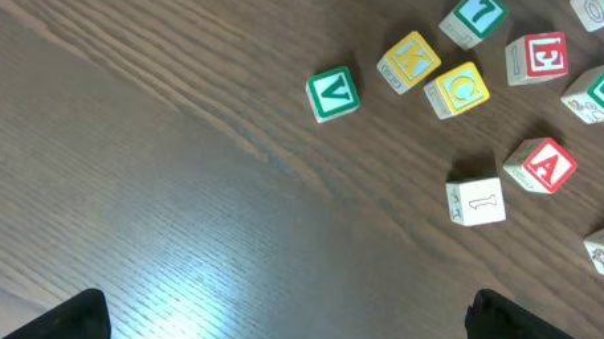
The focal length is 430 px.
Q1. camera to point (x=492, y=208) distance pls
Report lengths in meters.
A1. approx. 0.306 meters

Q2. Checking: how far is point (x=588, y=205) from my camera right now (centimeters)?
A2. approx. 33.8 centimeters

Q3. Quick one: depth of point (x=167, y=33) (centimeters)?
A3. approx. 33.1 centimeters

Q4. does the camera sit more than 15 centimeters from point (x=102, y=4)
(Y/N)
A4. Y

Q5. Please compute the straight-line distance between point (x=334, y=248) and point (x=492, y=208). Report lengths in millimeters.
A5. approx. 116 millimeters

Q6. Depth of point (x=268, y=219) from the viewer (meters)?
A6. approx. 0.333 meters

